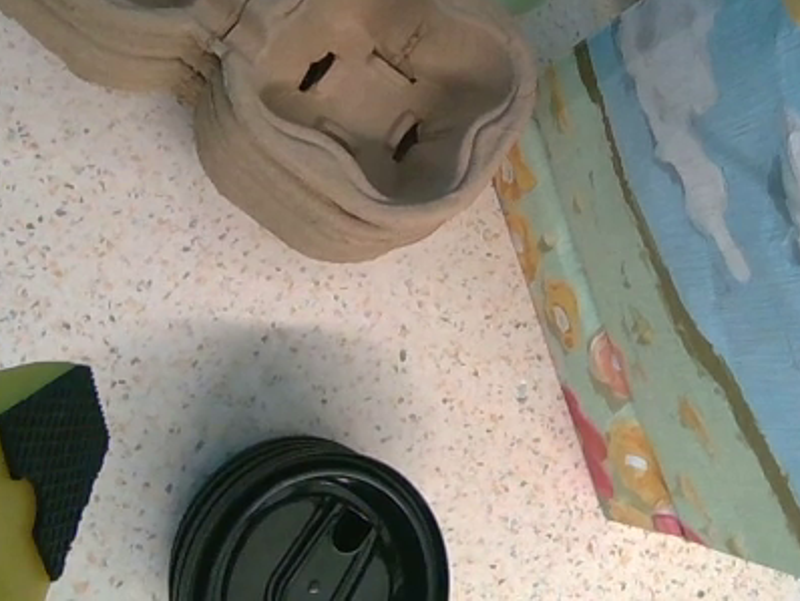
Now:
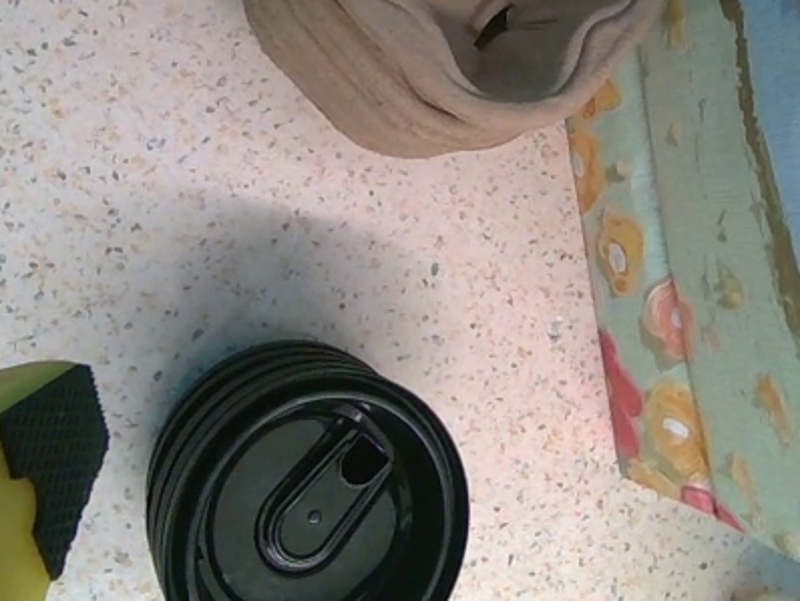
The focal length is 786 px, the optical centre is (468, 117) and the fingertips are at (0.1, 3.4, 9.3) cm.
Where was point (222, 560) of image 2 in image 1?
out of view
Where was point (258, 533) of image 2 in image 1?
out of view
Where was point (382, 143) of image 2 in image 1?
[328, 254]
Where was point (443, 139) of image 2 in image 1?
[371, 243]
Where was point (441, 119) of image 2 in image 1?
[365, 227]
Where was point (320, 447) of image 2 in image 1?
[313, 523]
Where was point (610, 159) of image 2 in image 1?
[538, 233]
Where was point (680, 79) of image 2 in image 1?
[573, 156]
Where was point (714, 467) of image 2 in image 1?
[671, 491]
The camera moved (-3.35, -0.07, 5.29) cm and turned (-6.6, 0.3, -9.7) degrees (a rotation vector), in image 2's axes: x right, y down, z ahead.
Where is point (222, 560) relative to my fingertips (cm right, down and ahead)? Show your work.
In image 1: out of view, so can't triangulate
Estimated depth ≈ 22.8 cm
Right of the camera ≈ -7.2 cm
Down from the camera ≈ 13.0 cm
From the fingertips = (right, down, depth) − fingertips = (-7.2, 13.0, 22.8) − (0.1, 3.4, 9.3) = (-7.3, 9.6, 13.5) cm
If I closed now, would that point be between the fingertips? no
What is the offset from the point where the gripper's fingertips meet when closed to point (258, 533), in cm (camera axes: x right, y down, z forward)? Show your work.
In image 1: out of view, so can't triangulate
Estimated depth ≈ 23.5 cm
Right of the camera ≈ -6.4 cm
Down from the camera ≈ 12.6 cm
From the fingertips = (right, down, depth) − fingertips = (-6.4, 12.6, 23.5) − (0.1, 3.4, 9.3) = (-6.5, 9.2, 14.2) cm
If I closed now, would that point be between the fingertips? no
